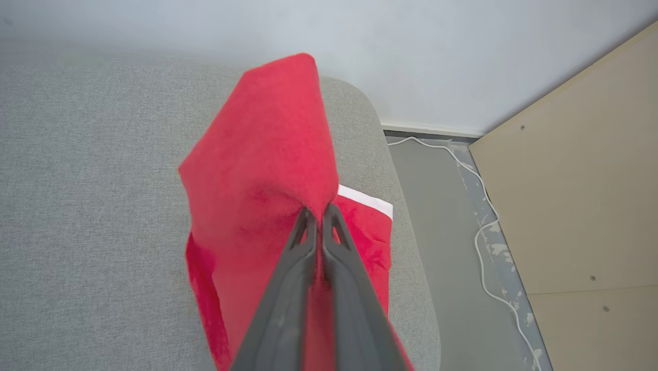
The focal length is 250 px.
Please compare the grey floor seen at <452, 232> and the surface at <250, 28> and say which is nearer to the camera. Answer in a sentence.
Of the grey floor seen at <452, 232> and the surface at <250, 28>, the shallower in depth is the surface at <250, 28>.

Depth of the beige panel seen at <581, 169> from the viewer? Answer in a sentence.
Measured from the camera, the beige panel seen at <581, 169> is 632 mm away.

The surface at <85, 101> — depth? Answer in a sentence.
The surface at <85, 101> appears at a camera distance of 268 mm.

